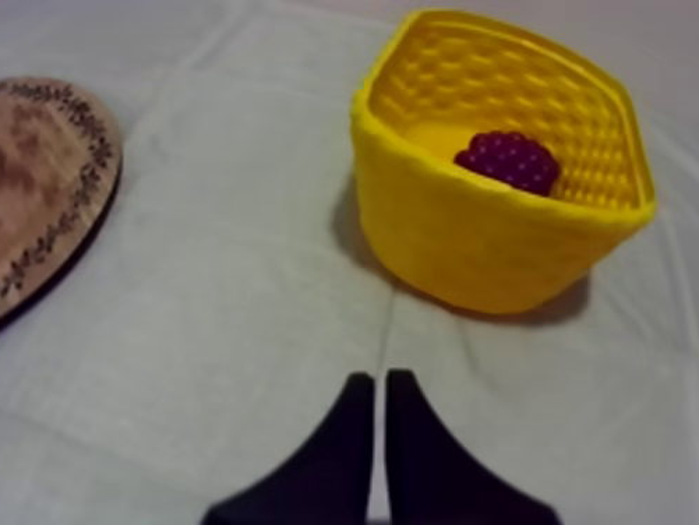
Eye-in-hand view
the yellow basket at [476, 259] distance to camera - 0.283 m.
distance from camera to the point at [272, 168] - 0.387 m.
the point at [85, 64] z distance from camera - 0.452 m.
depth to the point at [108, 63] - 0.458 m.
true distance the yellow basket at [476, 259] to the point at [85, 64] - 0.410 m.
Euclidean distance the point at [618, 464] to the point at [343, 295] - 0.194 m.
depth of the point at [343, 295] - 0.324 m.
